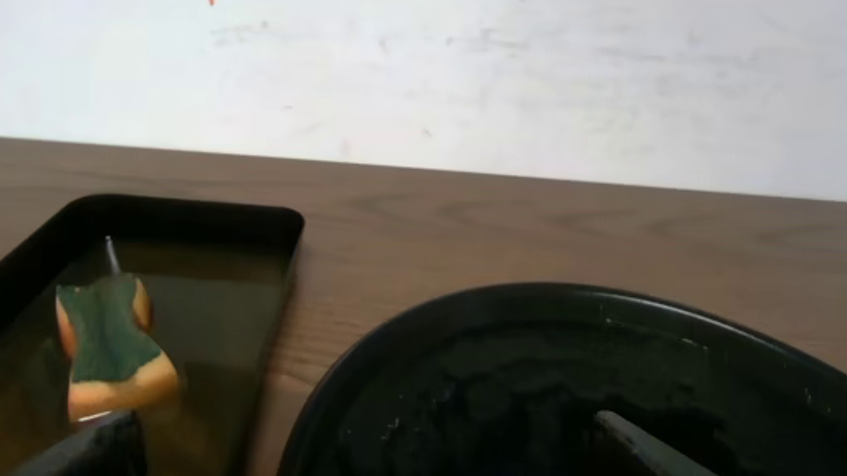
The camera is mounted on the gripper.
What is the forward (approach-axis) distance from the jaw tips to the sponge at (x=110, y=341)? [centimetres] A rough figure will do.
Estimated 18 cm.
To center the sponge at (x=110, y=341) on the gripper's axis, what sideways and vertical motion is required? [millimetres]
To center the sponge at (x=110, y=341) on the tool axis, the gripper moves 145 mm left and 109 mm down.
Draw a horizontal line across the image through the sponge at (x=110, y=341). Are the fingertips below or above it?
In the image, the fingertips are below the sponge at (x=110, y=341).
